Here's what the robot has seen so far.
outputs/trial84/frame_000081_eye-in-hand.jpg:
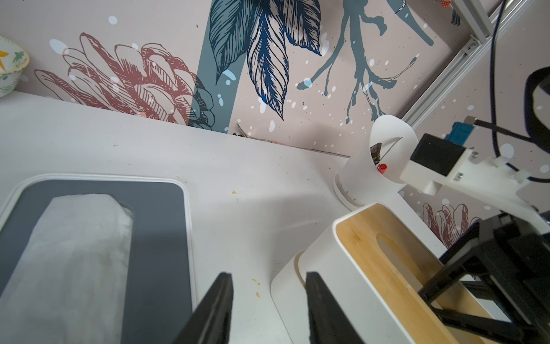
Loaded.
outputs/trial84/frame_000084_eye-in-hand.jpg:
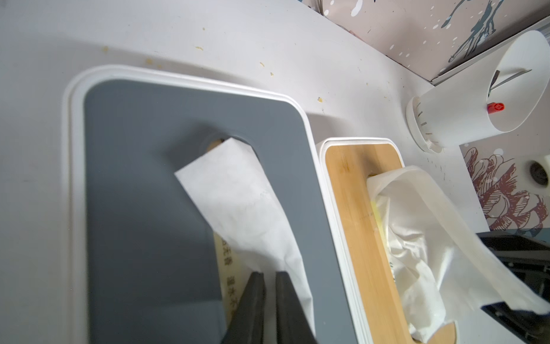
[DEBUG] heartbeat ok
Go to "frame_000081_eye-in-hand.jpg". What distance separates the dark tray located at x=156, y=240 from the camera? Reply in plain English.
8.8 inches from the camera.

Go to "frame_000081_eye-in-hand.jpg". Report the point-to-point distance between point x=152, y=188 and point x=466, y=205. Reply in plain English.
Approximately 29.7 inches.

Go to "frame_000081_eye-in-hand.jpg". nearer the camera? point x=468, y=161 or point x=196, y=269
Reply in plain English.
Point x=468, y=161, it seems.

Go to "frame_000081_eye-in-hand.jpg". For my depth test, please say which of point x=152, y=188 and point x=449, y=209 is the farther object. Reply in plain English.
Point x=449, y=209 is deeper.

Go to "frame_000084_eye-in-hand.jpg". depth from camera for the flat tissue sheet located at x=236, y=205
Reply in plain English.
Somewhere near 3.8 inches.

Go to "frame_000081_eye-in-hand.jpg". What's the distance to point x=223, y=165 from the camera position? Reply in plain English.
About 14.0 inches from the camera.

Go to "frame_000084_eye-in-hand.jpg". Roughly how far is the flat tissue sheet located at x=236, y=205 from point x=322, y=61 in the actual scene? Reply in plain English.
They're about 10.5 inches apart.

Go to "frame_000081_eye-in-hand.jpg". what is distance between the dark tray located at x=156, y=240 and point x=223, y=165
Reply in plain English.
Roughly 6.4 inches.

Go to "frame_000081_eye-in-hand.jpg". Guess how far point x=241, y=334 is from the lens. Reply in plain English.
It's roughly 7.9 inches from the lens.

